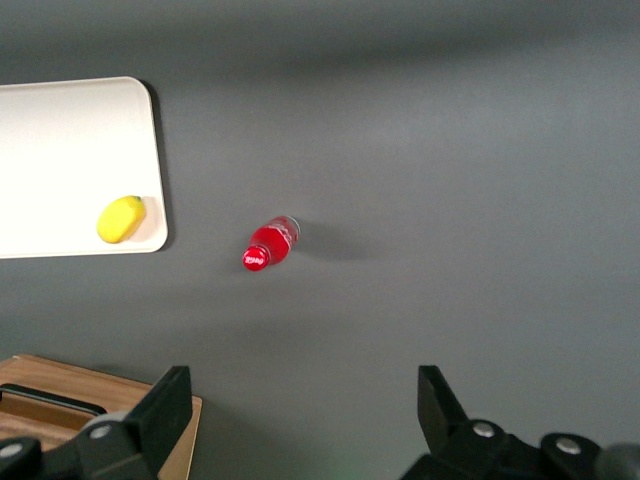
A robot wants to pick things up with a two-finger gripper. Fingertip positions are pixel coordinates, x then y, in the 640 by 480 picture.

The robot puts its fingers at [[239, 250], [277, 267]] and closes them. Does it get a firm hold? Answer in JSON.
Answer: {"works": true}

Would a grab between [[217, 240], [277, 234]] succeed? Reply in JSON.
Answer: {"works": false, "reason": "slips"}

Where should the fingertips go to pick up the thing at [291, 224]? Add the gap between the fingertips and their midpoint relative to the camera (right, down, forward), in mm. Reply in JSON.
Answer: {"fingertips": [[248, 235], [280, 264]], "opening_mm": 51, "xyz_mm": [-71, 11, 456]}

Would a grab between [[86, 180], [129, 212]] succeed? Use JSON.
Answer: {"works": false, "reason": "finger_hits_object"}

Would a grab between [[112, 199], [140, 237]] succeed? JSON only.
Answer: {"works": true}

